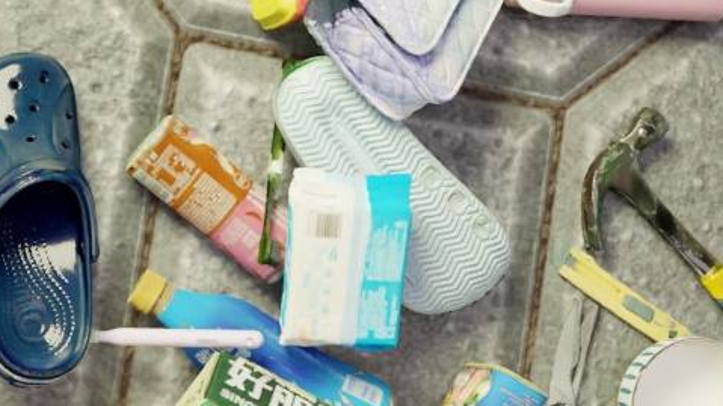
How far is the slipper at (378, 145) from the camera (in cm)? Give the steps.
Opposite edges: (302, 62), (479, 300)
Actual size across the line of sight ≈ 23.6 cm
Size in the image = √((479 − 302)² + (300 − 62)²) = 297 px
Focal length ≈ 1390 px
Depth = focal length × actual size / size in the image = 1390 × 23.6 / 297 = 110.5 cm
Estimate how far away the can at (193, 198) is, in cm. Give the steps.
Opposite edges: (131, 155), (278, 275)
Actual size across the line of sight ≈ 14.8 cm
Size in the image = √((278 − 131)² + (275 − 155)²) = 190 px
Depth = focal length × actual size / size in the image = 1390 × 14.8 / 190 = 108.3 cm
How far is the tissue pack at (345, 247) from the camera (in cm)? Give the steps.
Opposite edges: (345, 175), (345, 346)
Actual size across the line of sight ≈ 12.8 cm
Size in the image = 346 − 175 = 171 px
Depth = focal length × actual size / size in the image = 1390 × 12.8 / 171 = 104.0 cm
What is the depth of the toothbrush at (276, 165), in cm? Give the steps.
Opposite edges: (293, 60), (268, 265)
Actual size across the line of sight ≈ 16.0 cm
Size in the image = √((293 − 268)² + (265 − 60)²) = 207 px
Depth = focal length × actual size / size in the image = 1390 × 16.0 / 207 = 107.4 cm
